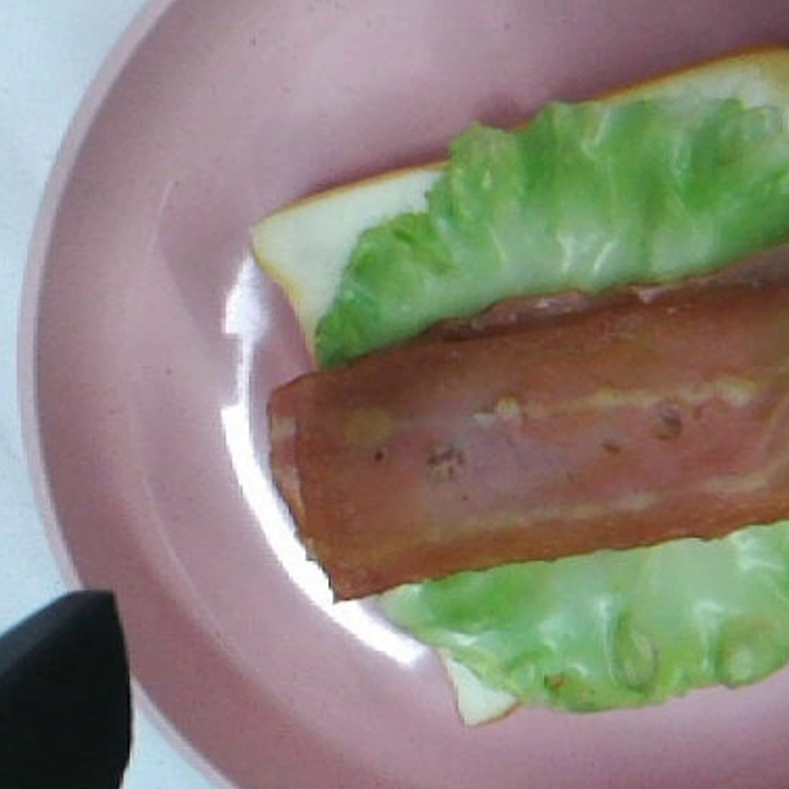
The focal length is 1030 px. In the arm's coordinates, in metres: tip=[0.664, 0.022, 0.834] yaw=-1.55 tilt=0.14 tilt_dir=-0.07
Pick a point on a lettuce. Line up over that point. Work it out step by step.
Lettuce: pixel (605, 193)
Where the gripper would land: (495, 479)
Gap right in the image ≈ 0.018 m
Gap up in the image ≈ 0.051 m
Image right, in the arm's axes = (cos(yaw), sin(yaw)) = (cos(-1.55), sin(-1.55)) = (0.021, -1.000)
Image up, in the arm's axes = (-sin(yaw), cos(yaw)) = (1.000, 0.021)
Move = gap right × image right + gap up × image up = 0.018 × (0.021, -1.000) + 0.051 × (1.000, 0.021) = (0.051, -0.017) m
Goal = tip + move = (0.664, 0.022) + (0.051, -0.017) = (0.715, 0.005) m
Distance to move = √(0.051² + (-0.017)²) = 0.054 m
Lined up already (within 0.02 m)? 0.054 ≥ 0.02, so no
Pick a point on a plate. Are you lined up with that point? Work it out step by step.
Plate: pixel (298, 65)
Where the gripper would land: (495, 479)
Gap right in the image ≈ -0.038 m
Gap up in the image ≈ 0.073 m
Image right, in the arm's axes = (cos(yaw), sin(yaw)) = (cos(-1.55), sin(-1.55)) = (0.021, -1.000)
Image up, in the arm's axes = (-sin(yaw), cos(yaw)) = (1.000, 0.021)
Move = gap right × image right + gap up × image up = -0.038 × (0.021, -1.000) + 0.073 × (1.000, 0.021) = (0.072, 0.040) m
Goal = tip + move = (0.664, 0.022) + (0.072, 0.040) = (0.736, 0.062) m
Distance to move = √(0.072² + 0.040²) = 0.082 m
Lined up (within 0.02 m)? 0.082 ≥ 0.02, so no
